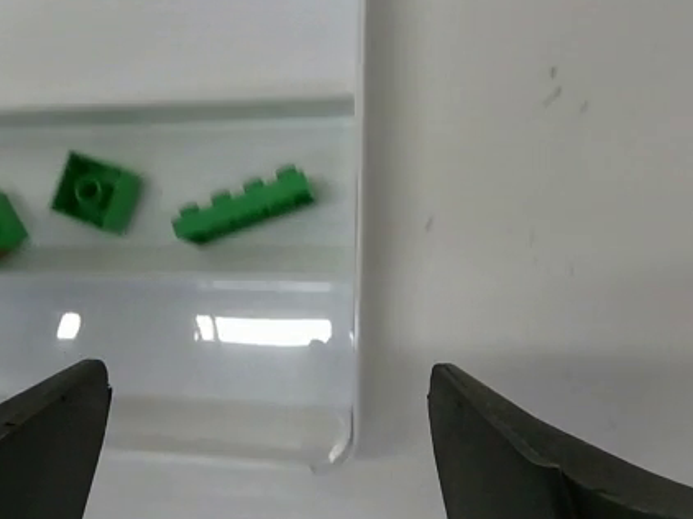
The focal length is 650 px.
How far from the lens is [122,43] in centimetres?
33.0

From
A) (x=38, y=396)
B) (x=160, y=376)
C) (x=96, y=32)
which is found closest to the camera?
(x=38, y=396)

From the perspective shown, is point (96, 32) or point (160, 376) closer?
point (160, 376)

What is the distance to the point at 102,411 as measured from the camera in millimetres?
141

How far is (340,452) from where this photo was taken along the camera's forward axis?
297 millimetres

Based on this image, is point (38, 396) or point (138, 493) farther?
point (138, 493)

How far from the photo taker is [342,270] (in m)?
0.308

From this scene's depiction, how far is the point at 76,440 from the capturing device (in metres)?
0.122

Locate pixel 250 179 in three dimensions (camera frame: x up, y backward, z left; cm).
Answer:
(3.9, -31.6, 4.7)

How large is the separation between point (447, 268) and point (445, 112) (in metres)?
0.074

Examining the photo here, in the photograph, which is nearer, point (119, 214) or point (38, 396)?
point (38, 396)

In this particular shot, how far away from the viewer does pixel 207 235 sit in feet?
0.979

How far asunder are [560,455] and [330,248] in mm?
222

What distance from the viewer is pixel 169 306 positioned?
31.4 centimetres

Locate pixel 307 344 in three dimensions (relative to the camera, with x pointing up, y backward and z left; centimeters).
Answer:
(-4.1, -30.6, 1.9)

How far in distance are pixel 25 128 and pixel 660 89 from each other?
31.2 centimetres

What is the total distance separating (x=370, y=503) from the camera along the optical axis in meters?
0.299

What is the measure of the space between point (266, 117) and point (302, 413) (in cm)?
14.5

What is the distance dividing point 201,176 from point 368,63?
9.8cm

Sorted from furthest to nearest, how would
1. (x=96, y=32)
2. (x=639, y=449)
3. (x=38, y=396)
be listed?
(x=96, y=32)
(x=639, y=449)
(x=38, y=396)

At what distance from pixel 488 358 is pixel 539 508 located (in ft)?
0.721

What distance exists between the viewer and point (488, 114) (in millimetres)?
312

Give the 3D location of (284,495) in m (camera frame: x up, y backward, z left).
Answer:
(-0.113, -0.302, 0.030)
